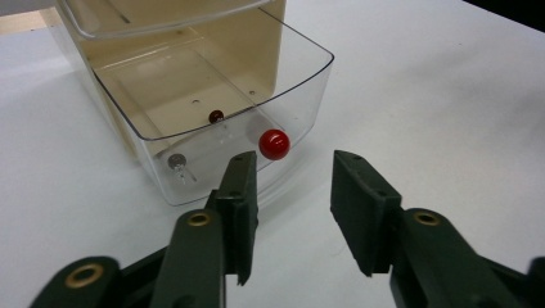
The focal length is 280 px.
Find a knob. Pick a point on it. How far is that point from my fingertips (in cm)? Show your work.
Where the fingertips would meet: at (296, 172), depth ≈ 11.4 cm
Knob: at (274, 144), depth ≈ 15.1 cm
Forward = object depth - fingertip depth = 15.1 - 11.4 = 3.7 cm
Right of the fingertips ≈ -0.8 cm
Down from the fingertips ≈ -1.3 cm
Total distance = sqrt(forward^2 + right^2 + down^2) = sqrt(3.7^2 + (-0.8)^2 + (-1.3)^2) = 4.0 cm
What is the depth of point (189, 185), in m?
0.160
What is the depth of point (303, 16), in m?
0.390
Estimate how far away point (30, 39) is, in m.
0.290
